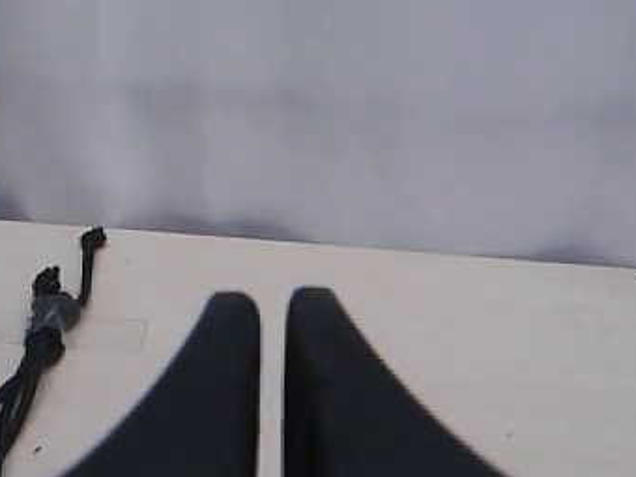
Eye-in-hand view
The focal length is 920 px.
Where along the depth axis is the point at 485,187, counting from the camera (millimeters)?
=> About 655 mm.
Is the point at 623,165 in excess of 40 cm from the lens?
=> Yes.
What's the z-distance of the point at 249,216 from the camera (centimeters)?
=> About 69.2 cm.
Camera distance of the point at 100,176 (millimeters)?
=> About 683 mm.
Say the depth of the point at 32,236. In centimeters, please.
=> About 68.7 cm.
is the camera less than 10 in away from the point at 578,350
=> No.
